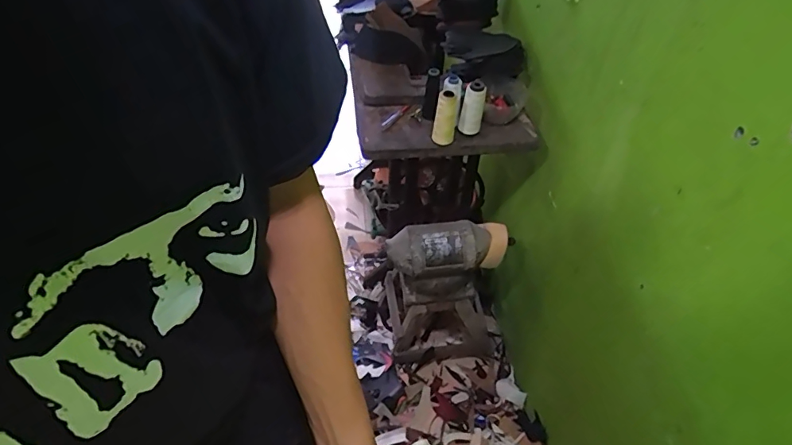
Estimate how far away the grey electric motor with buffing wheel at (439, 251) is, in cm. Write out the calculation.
Opposite edges: (385, 251), (509, 238)
Physical size ≈ 30.6 cm
Apparent size = sqrt((509 - 385)^2 + (251 - 238)^2) = 125 px
Focal length ≈ 470 px
Distance = focal length * physical size / apparent size = 470 * 30.6 / 125 = 115.1 cm
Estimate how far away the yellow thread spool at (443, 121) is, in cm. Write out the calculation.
Opposite edges: (450, 90), (440, 146)
Physical size ≈ 11.8 cm
Apparent size = sqrt((450 - 440)^2 + (146 - 90)^2) = 57 px
Distance = focal length * physical size / apparent size = 470 * 11.8 / 57 = 97.3 cm
